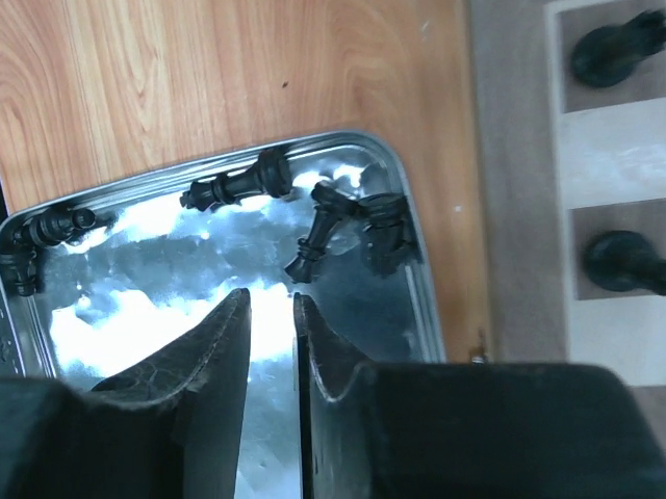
How far away does the spot at pixel x=86, y=218 sit from the point where this was shot? No need to be exact.
18cm.
what depth is the spot at pixel x=3, y=256 at
No need to be exact.
18cm.
What's the depth to the spot at pixel x=292, y=54? No need to be exact.
18cm.
How far is the spot at pixel x=279, y=269 away from the spot at pixel x=292, y=54? No need to be exact.
9cm.
does the camera sit more than 25cm from the spot at pixel x=60, y=44
Nope.
From this vantage point, how far off is the spot at pixel x=403, y=259? No need to be exact.
18cm.
